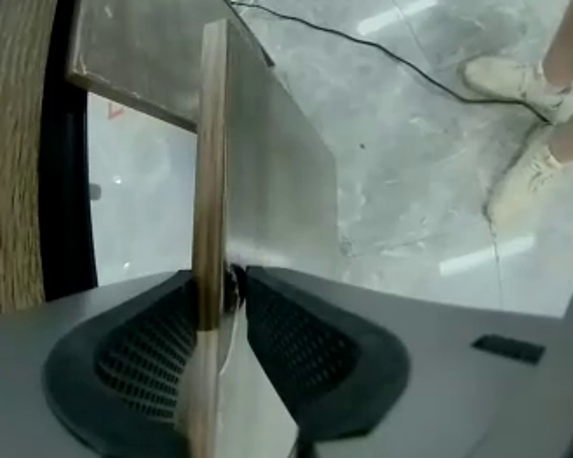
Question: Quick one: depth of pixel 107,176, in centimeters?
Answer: 89.2 cm.

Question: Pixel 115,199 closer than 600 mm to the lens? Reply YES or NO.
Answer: NO.

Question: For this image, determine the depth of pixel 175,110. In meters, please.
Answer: 0.199 m.

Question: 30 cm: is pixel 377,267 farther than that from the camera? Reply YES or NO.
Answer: YES.

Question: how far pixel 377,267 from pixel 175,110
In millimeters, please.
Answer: 657 mm.

